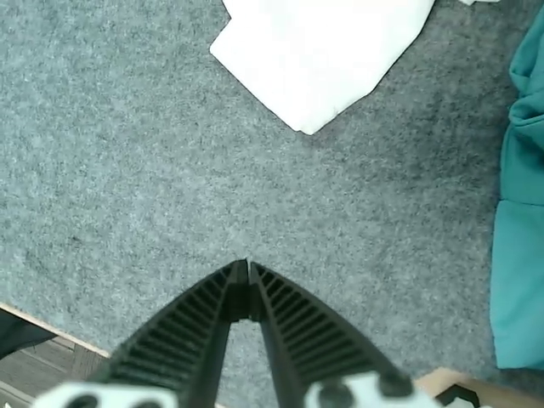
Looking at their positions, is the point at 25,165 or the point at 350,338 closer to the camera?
the point at 350,338

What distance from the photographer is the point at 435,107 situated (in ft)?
0.738

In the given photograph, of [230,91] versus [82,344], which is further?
[82,344]

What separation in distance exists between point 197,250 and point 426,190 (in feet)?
0.508

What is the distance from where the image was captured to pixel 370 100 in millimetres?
232

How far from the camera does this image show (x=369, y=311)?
246 millimetres

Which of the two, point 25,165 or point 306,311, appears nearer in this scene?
point 306,311

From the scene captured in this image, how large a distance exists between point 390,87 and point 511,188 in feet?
0.288

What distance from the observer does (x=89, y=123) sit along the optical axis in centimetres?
27.7

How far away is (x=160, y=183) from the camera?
0.270m

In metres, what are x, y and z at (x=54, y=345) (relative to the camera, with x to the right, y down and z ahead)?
(-0.587, 0.383, 1.050)

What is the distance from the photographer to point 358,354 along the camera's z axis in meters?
0.085

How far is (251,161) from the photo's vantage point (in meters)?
0.253

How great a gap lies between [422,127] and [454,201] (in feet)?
0.156

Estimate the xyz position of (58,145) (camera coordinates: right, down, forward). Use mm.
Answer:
(-156, -44, 285)

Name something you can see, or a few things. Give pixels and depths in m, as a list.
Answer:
- wooden strip (42, 353): 1.061 m

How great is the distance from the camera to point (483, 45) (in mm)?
216

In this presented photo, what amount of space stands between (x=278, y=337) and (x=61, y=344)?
45.70 inches
